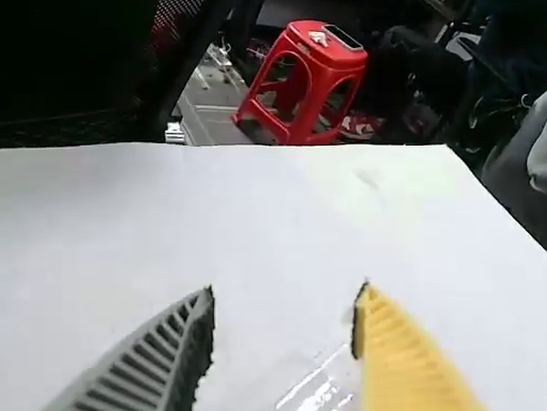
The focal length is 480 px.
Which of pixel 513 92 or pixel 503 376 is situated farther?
pixel 513 92

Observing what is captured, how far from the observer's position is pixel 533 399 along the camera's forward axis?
0.375 metres

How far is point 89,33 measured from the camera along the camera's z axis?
413mm

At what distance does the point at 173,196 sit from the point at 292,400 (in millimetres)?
169

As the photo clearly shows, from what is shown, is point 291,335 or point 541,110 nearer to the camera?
point 291,335

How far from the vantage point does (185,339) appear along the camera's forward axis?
10.1 centimetres

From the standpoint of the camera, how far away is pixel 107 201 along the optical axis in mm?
341

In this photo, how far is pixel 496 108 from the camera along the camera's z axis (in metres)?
1.503

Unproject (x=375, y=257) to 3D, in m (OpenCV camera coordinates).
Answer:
(0.085, 0.043, 0.410)

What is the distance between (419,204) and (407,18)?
1651 mm

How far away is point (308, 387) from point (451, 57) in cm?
152.7

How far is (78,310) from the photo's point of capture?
28.3 centimetres

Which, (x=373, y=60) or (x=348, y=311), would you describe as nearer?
(x=348, y=311)

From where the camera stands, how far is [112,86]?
1.565 ft

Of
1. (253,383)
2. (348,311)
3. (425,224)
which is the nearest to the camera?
(253,383)

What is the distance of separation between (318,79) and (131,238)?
129.4cm

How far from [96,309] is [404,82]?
1658 millimetres

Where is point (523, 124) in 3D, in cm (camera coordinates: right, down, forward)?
(73.2, -23.7, 144.9)

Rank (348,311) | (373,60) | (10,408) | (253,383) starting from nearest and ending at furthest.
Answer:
(10,408) < (253,383) < (348,311) < (373,60)

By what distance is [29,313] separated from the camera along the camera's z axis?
27.2 cm

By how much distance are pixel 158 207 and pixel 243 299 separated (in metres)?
0.093

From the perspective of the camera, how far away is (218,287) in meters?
0.331

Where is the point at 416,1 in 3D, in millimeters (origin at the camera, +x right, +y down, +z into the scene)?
(537, -765, 1829)
